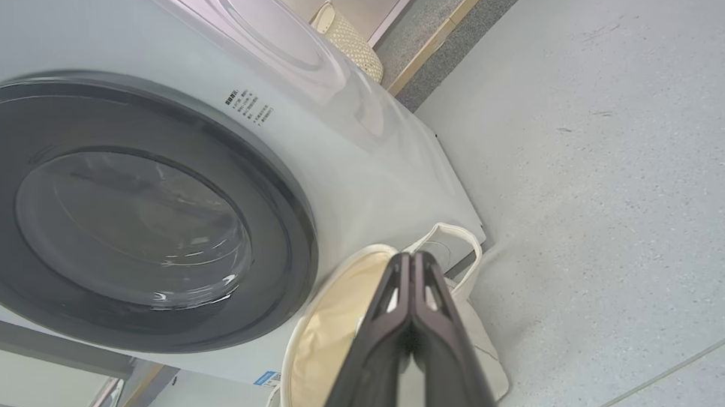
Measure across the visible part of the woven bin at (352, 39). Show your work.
True size ≈ 24.1 cm
Edge pixels: (317, 9), (383, 67)
Size in the image = √((383 - 317)² + (67 - 9)²) = 88 px
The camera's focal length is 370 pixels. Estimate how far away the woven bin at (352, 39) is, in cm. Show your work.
Depth = focal length · true size / size in the image = 370 · 24.1 / 88 = 101.3 cm
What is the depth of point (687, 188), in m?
0.481
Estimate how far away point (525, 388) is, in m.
0.509
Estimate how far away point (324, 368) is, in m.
0.633
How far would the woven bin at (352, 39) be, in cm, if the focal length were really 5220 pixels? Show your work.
Depth = focal length · true size / size in the image = 5220 · 24.1 / 88 = 1429.6 cm
